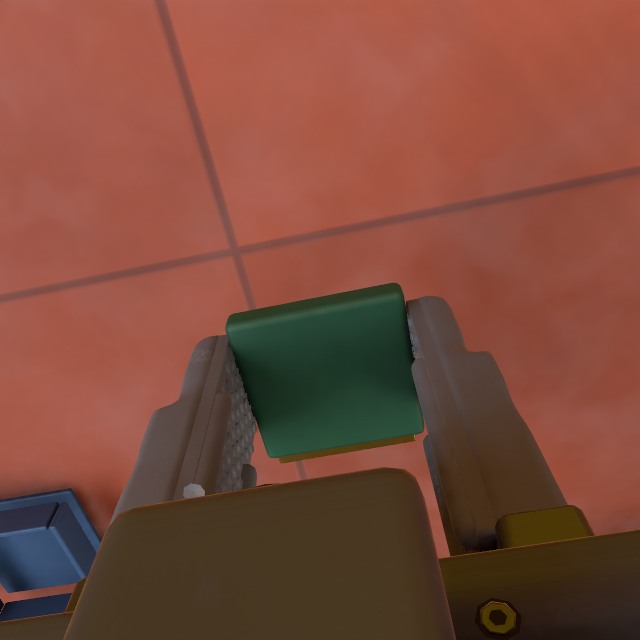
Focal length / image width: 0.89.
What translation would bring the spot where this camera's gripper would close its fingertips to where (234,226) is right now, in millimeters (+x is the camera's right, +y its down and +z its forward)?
(-36, -48, 68)

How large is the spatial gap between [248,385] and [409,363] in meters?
0.043

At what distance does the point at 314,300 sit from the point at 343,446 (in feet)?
0.149

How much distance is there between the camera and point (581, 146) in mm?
212

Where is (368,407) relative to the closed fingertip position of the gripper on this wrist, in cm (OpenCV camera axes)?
(1.1, 1.3, -0.2)

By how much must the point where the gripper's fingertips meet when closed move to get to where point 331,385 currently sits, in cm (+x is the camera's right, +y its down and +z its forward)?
(0.1, 0.7, -0.5)

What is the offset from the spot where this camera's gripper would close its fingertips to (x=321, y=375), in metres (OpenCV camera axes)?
(-0.002, 0.004, -0.007)

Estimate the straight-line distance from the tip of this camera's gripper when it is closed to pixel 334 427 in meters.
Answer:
0.019

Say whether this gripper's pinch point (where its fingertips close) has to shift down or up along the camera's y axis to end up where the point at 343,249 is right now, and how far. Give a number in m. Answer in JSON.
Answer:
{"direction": "up", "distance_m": 0.039}

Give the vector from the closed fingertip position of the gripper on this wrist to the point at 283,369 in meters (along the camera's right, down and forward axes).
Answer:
(-0.012, 0.002, -0.008)

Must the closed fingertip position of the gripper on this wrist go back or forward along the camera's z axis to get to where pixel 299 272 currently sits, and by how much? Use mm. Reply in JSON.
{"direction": "forward", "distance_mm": 78}

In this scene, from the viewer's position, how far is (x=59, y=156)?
21.2cm

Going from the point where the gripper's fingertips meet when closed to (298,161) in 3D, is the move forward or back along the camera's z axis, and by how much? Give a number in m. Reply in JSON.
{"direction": "forward", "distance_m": 0.056}

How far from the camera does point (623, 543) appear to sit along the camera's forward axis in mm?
66

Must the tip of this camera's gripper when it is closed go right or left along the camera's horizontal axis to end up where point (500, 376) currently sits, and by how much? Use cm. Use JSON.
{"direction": "right", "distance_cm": 3.4}

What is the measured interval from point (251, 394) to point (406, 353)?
0.043m

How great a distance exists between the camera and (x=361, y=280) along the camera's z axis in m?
0.238

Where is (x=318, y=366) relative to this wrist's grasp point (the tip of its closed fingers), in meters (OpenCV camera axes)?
(-0.002, 0.001, -0.008)

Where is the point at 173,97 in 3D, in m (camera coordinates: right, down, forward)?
(-0.052, -0.079, 0.203)

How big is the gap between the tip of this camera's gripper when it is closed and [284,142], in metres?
0.094
